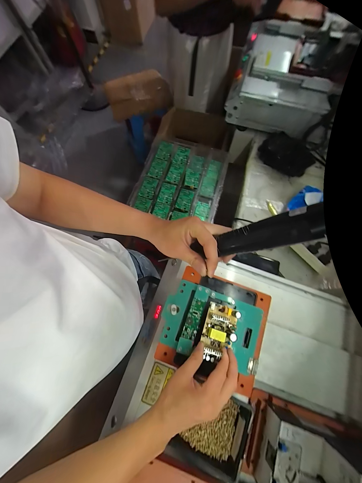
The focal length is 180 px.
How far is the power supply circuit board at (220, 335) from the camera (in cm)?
34.0
